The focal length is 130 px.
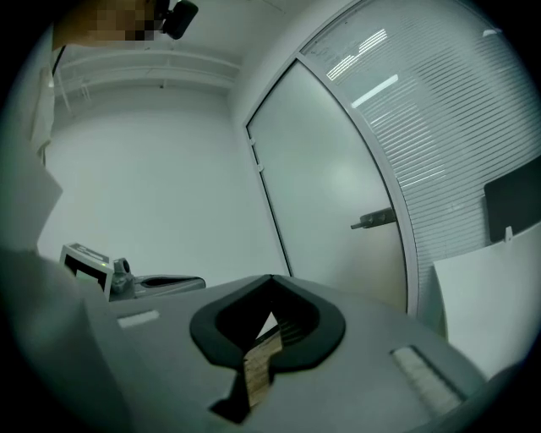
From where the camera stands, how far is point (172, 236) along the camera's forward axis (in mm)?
910

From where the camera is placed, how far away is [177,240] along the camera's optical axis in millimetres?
926

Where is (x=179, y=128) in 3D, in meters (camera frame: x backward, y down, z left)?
(-1.166, -1.031, 1.104)

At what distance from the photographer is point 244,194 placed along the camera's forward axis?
134.2cm

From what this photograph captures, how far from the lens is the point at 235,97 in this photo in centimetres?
143.0

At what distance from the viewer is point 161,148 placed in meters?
1.015

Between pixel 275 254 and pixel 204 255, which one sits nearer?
pixel 204 255

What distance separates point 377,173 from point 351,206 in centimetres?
21.3

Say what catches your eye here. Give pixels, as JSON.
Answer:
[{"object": "handle", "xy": [372, 221]}]

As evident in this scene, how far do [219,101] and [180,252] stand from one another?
2310 millimetres

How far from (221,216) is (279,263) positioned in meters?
0.718

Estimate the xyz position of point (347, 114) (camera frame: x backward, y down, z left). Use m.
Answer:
(-0.528, -0.546, -0.417)

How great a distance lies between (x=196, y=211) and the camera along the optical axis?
1067 millimetres

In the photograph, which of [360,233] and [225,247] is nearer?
[360,233]

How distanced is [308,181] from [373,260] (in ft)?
1.970

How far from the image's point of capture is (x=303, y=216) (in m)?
0.869

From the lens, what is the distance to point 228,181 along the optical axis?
130.1 centimetres

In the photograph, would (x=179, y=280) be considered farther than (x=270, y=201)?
No
